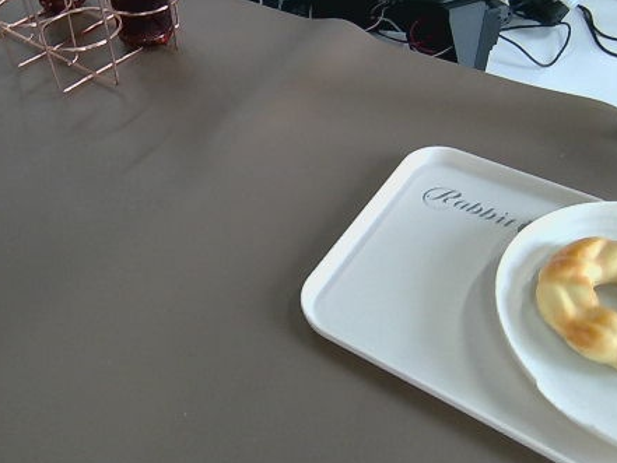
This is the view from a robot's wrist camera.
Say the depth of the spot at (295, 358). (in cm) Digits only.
44.7
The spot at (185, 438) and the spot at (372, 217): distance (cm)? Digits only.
22.6
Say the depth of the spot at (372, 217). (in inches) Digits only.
20.8
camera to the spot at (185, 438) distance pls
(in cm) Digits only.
40.9
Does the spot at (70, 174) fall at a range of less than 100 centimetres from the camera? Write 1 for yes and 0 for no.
1
